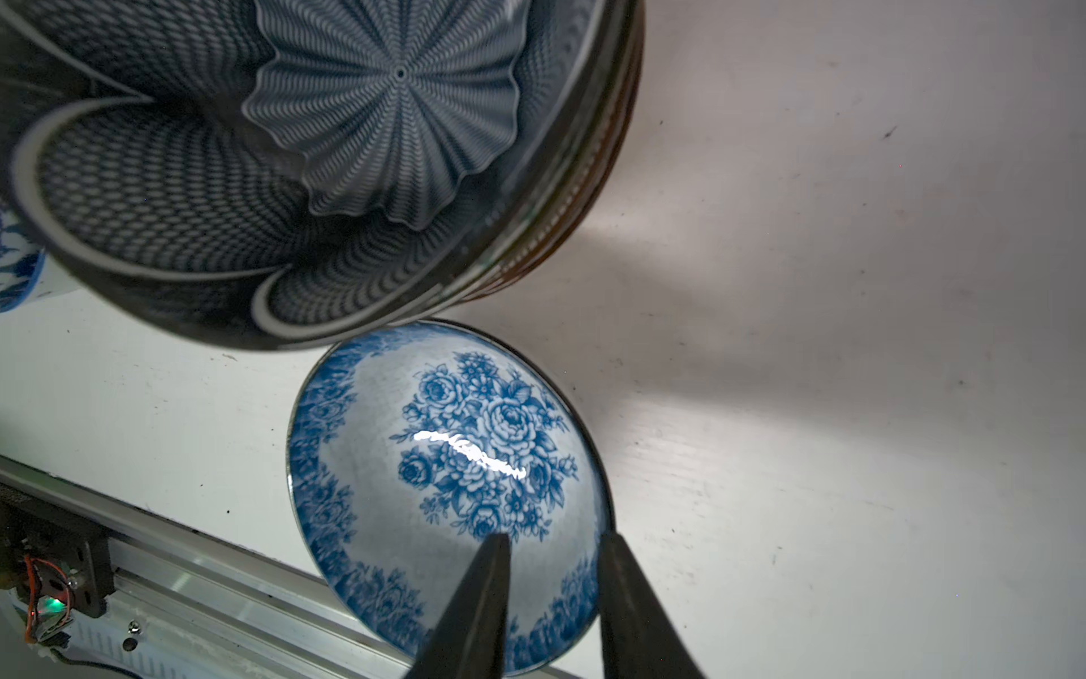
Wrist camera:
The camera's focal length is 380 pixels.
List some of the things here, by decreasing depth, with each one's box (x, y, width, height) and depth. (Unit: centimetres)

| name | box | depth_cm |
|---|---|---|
| blue floral plate | [288, 321, 326, 353] | 16.8 |
| dark patterned bowl | [0, 0, 643, 349] | 9.0 |

